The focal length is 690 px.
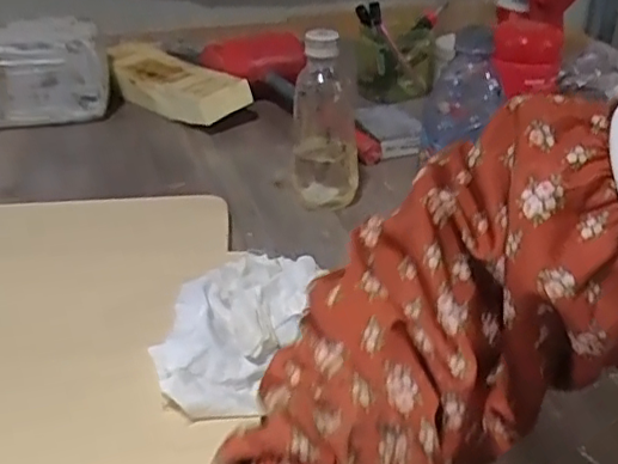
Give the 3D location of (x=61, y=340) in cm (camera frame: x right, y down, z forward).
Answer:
(-15.9, 7.0, 45.2)

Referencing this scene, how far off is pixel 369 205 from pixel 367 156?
3.17 inches

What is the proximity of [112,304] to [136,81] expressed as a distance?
454 millimetres

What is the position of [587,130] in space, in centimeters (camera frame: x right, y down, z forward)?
(10.8, -3.9, 26.2)

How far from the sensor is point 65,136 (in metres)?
0.816

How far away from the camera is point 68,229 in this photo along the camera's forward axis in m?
0.590

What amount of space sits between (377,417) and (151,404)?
0.201m

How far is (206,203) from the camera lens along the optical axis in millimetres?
657

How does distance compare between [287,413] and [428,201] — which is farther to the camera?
[428,201]

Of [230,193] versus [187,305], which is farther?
[230,193]

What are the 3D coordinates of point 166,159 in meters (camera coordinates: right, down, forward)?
(-0.157, -0.080, 0.770)

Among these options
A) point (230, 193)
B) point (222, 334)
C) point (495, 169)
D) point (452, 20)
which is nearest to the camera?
point (495, 169)

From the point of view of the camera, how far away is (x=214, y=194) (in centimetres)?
67.1

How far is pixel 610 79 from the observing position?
2.595ft

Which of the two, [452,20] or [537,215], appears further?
[452,20]

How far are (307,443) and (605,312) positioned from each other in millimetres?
118

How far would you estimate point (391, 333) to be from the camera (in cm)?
25.5

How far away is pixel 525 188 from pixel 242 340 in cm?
23.4

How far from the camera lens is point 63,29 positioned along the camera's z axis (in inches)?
29.61

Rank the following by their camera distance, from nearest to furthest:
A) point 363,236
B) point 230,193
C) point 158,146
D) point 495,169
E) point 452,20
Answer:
1. point 495,169
2. point 363,236
3. point 230,193
4. point 158,146
5. point 452,20

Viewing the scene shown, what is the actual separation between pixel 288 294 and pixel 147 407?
0.128 m

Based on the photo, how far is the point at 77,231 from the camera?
58.5 cm

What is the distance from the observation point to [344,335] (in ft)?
0.870
